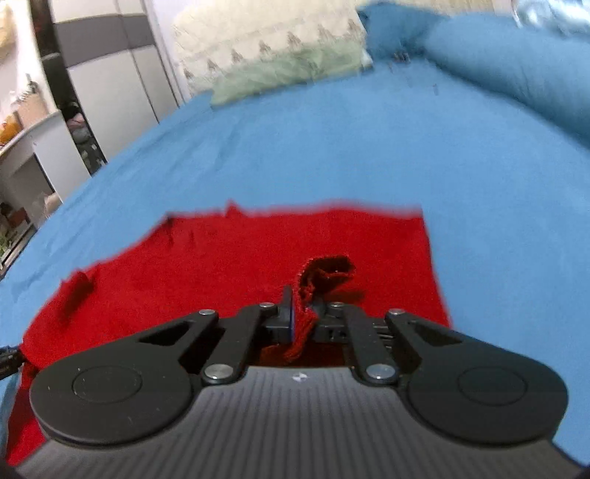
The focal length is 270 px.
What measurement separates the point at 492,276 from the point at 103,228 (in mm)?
611

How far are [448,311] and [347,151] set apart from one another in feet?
1.080

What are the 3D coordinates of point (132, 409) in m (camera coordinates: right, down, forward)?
(-0.035, 0.035, 0.042)

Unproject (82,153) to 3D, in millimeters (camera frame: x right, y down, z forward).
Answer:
(-1002, -406, 925)

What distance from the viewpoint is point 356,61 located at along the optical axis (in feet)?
3.103

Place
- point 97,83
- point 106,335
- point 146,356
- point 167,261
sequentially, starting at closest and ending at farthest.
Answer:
point 146,356 < point 106,335 < point 167,261 < point 97,83

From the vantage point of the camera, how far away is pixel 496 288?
0.169 meters

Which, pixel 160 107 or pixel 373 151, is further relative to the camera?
pixel 160 107

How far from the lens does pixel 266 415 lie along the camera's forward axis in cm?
4.8

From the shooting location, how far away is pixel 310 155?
452 mm

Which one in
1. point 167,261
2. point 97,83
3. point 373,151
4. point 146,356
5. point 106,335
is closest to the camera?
point 146,356

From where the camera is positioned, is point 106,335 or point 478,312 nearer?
point 478,312

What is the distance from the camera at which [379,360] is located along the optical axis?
0.212 feet

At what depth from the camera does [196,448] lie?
0.037 m

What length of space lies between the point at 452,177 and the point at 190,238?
12.98 inches

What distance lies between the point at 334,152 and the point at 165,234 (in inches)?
11.47

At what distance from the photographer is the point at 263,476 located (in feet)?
0.108

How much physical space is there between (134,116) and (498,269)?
179.5 centimetres

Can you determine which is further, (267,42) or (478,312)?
(267,42)

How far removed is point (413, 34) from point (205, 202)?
127.8 centimetres

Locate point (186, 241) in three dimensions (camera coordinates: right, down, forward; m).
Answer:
(-0.137, -0.001, 0.312)

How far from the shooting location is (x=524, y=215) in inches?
8.30

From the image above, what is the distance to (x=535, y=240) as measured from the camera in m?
0.184
